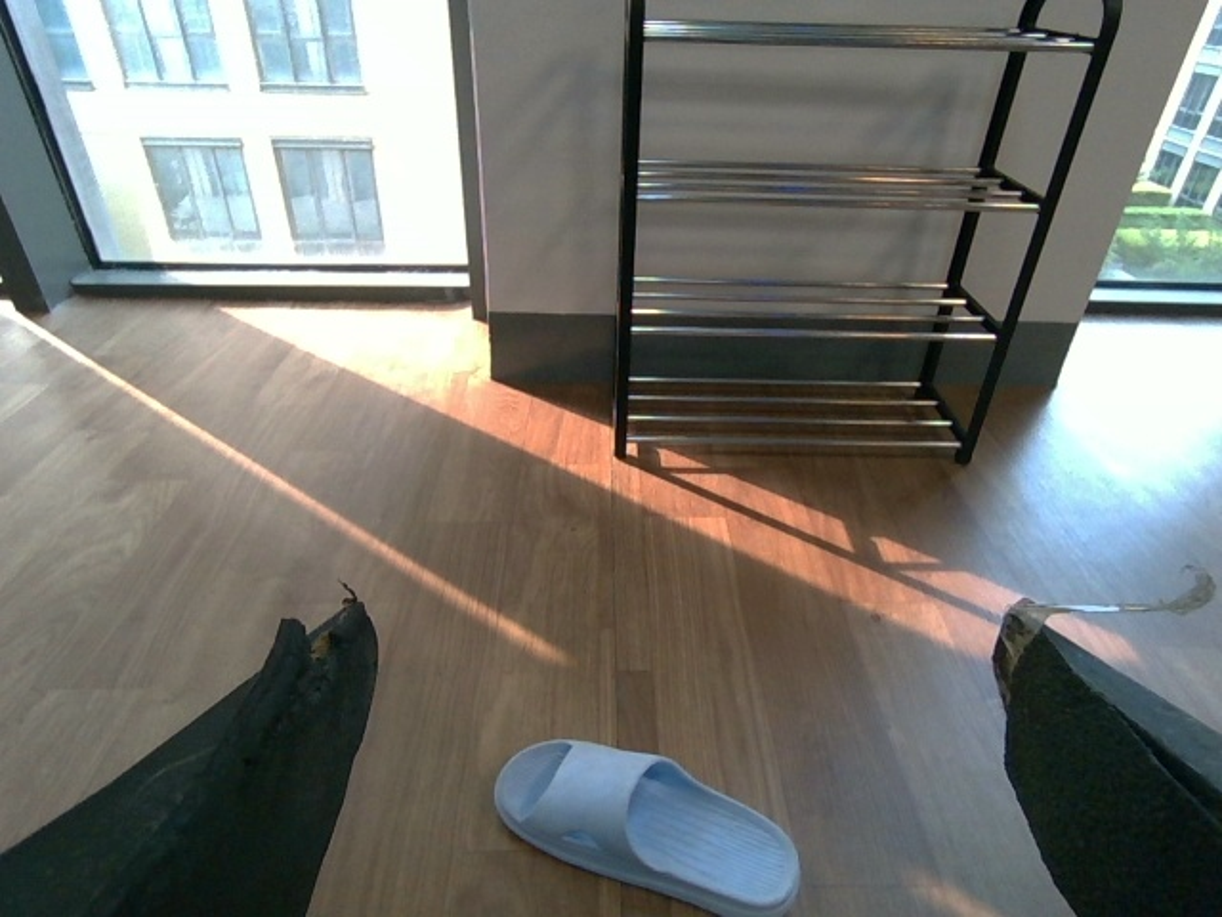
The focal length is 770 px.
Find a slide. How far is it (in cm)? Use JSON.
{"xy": [650, 828], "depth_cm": 56.7}
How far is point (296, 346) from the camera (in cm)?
133.4
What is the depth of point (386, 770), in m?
0.64
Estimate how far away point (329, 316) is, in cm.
146.7
